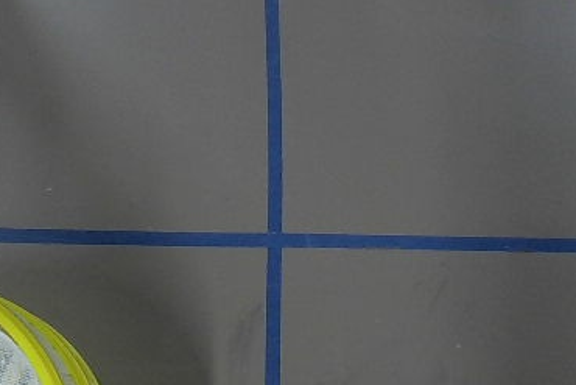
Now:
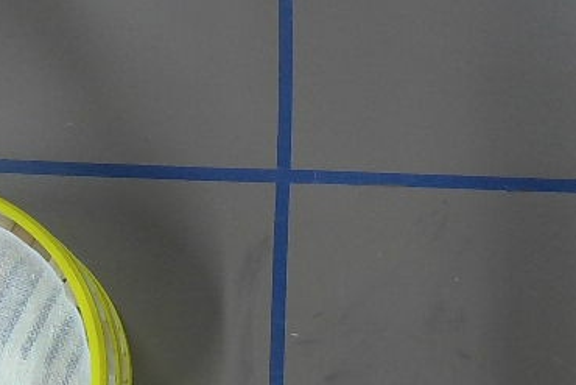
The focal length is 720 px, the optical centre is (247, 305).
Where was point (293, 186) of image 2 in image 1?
[285, 250]
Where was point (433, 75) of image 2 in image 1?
[427, 134]
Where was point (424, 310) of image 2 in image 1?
[425, 380]
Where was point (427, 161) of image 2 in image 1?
[423, 222]
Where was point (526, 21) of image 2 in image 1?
[521, 77]
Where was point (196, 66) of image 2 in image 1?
[182, 128]
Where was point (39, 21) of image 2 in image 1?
[17, 83]
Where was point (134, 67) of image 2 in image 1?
[117, 130]
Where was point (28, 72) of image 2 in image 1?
[6, 137]
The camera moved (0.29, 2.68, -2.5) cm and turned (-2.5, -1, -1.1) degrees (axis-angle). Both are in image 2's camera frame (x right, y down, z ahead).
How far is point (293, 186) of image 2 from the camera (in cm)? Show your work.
Same point in image 1: (285, 250)
Lens distortion: small
With the camera's turn undone = (285, 250) rotated by (2.5, 1, 1.1) degrees = (299, 219)
Disparity in y = 219 - 186 = 33 px
Pixels from centre = 219 - 305 = -86 px
Depth = (focal length * move down - pixels from centre * move ahead) / disparity = (720 * 2.68 - (-86) * (-2.5)) / 33 = (1929.6 - 215) / 33 = 1714.6 / 33 = 52.0 cm
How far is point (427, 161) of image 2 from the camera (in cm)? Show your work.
Same point in image 1: (423, 222)
Lens distortion: small
With the camera's turn undone = (423, 222) rotated by (2.5, 1, 1.1) degrees = (439, 193)
Disparity in y = 193 - 161 = 32 px
Pixels from centre = 193 - 305 = -112 px
Depth = (focal length * move down - pixels from centre * move ahead) / disparity = (720 * 2.68 - (-112) * (-2.5)) / 32 = (1929.6 - 280) / 32 = 1649.6 / 32 = 51.5 cm
